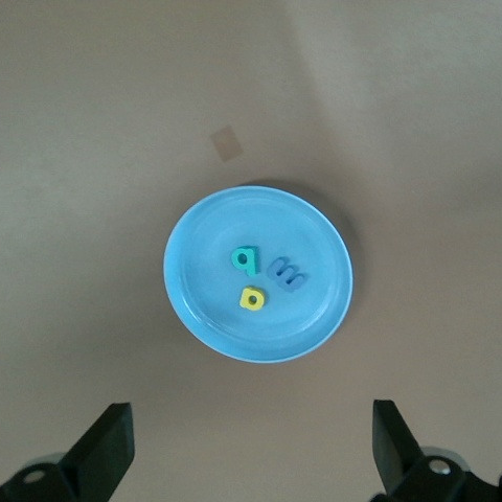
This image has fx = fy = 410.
Viewed through the wrist-mounted camera, the blue plate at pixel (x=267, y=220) is displaced vertically from the gripper's boresight by 7.6 centimeters up.
Moving straight along its axis, the tool tip reaches the level of the blue plate after 26.0 centimeters.
